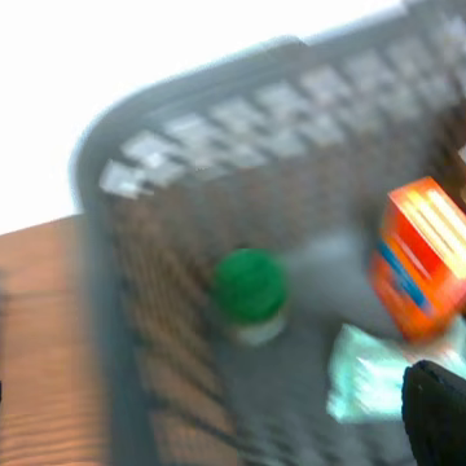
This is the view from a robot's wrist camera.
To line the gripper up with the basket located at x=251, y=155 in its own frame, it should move 5 centimetres right and 3 centimetres down.
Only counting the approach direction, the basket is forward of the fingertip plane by 28 centimetres.
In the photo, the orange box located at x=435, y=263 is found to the right of the gripper.
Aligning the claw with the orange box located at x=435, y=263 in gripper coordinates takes 17 centimetres right and 8 centimetres down.
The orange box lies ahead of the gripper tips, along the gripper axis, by 20 centimetres.
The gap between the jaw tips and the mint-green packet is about 34 centimetres.
